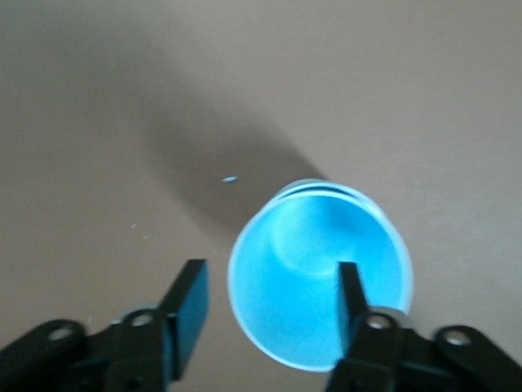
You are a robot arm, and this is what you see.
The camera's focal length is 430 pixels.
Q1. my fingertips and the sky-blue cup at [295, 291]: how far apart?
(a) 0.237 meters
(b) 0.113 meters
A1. (b)

